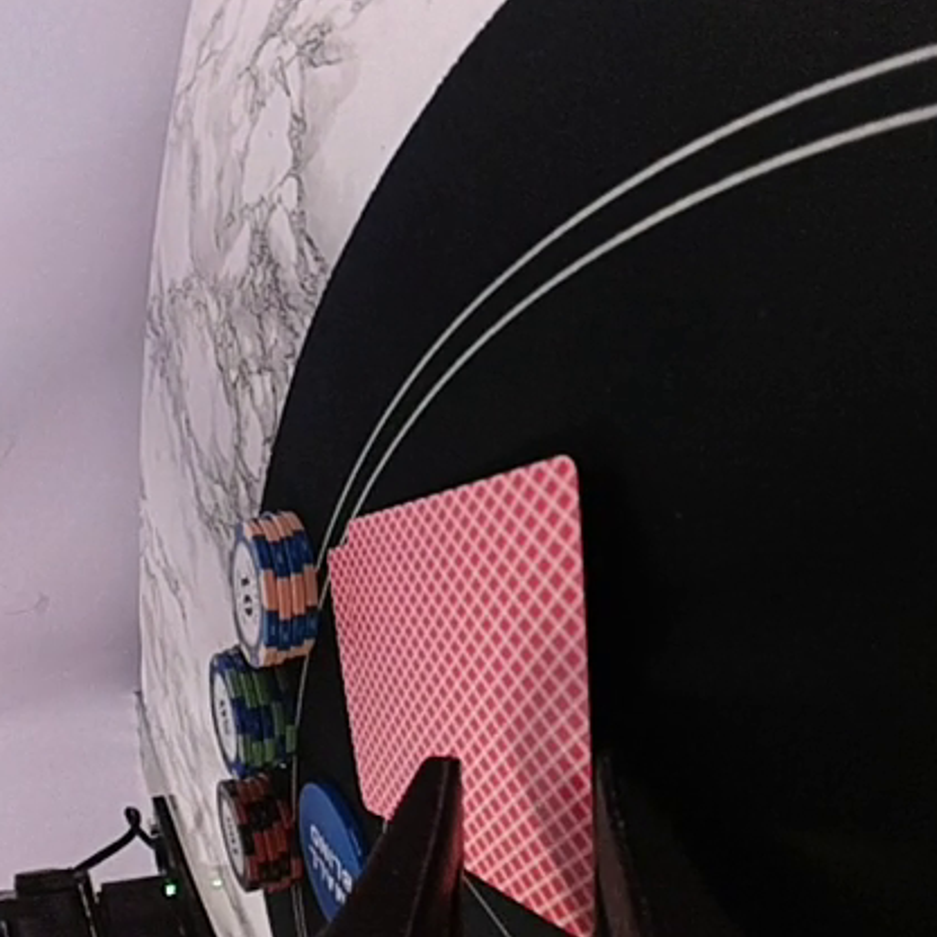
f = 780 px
how far left right up down to get on the red-backed card seen at column 456, row 582
Answer: Left 11 mm, up 7 mm
Please report the distance between the lens and the red-backed card seen at column 456, row 582.
(A) 225 mm
(B) 122 mm
(C) 66 mm
Answer: (B) 122 mm
